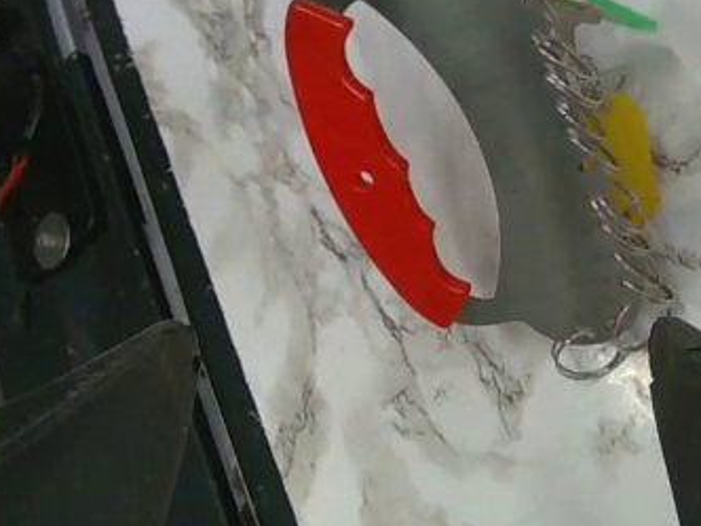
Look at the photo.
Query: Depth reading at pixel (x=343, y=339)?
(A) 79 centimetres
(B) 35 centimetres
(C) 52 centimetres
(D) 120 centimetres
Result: (B)
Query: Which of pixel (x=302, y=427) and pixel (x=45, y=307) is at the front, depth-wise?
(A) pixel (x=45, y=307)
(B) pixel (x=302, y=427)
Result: (B)
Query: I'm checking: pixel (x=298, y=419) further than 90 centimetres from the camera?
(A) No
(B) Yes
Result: (A)
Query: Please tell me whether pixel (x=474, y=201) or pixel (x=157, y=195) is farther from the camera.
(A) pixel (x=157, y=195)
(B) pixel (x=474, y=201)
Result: (A)
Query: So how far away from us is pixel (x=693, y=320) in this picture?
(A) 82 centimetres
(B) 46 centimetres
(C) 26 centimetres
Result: (C)
